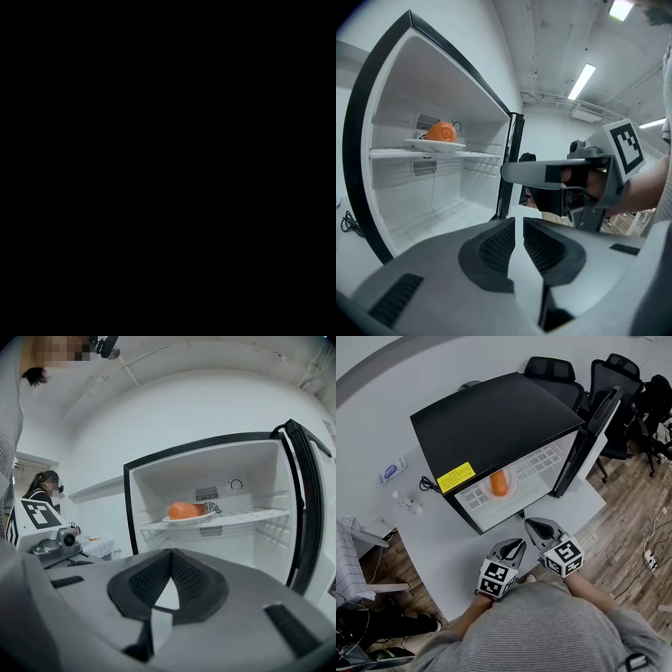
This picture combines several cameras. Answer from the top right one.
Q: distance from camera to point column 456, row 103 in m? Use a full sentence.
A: In camera coordinates, point column 456, row 103 has a depth of 0.26 m.
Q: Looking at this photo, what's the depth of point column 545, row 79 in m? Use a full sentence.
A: Point column 545, row 79 appears at a camera distance of 1.93 m.
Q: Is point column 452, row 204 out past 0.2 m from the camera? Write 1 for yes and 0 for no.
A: 1
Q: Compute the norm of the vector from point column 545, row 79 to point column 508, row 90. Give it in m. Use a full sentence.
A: A straight line from point column 545, row 79 to point column 508, row 90 would be 1.17 m long.
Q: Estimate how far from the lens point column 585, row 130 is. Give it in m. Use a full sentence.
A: Relative to the camera, point column 585, row 130 sits at a depth of 2.67 m.
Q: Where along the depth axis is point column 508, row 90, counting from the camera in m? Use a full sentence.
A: Point column 508, row 90 has a depth from the camera of 1.85 m.
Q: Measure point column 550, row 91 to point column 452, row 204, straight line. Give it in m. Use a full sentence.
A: The Euclidean distance from point column 550, row 91 to point column 452, row 204 measures 3.53 m.
